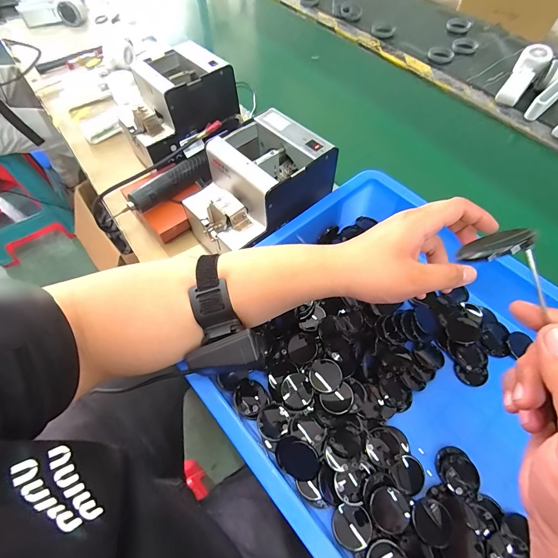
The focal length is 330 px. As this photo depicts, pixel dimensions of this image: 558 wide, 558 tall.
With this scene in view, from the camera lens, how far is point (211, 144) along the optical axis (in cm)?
43.3

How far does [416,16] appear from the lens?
3.106 feet

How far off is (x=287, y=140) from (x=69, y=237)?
1.473 metres

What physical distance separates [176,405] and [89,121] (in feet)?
1.999

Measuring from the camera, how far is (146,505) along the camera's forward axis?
0.319m

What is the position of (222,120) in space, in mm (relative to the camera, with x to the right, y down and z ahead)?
(-97, -274, 563)

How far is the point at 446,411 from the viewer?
1.223 ft

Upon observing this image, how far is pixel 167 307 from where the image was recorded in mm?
296

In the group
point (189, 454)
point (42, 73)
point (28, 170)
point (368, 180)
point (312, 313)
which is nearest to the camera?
point (312, 313)

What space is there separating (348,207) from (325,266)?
22.0cm

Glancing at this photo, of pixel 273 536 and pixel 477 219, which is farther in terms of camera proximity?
pixel 273 536

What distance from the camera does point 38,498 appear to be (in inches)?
8.96

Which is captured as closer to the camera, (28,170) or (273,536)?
(273,536)

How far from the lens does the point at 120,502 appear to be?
28.0cm

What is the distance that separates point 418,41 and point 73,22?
0.980 metres

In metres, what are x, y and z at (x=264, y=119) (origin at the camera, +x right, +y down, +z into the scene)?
(-0.021, -0.221, 0.453)

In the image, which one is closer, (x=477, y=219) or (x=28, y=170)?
(x=477, y=219)

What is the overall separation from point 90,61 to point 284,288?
0.894 metres

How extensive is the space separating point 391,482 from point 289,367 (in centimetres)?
15.5

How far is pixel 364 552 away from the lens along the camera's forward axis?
0.993 ft

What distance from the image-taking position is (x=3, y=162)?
3.694 ft

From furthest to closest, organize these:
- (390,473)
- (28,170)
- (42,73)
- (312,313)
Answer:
(28,170) → (42,73) → (312,313) → (390,473)

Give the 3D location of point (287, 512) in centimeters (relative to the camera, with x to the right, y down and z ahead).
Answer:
(0.7, 19.4, 27.1)
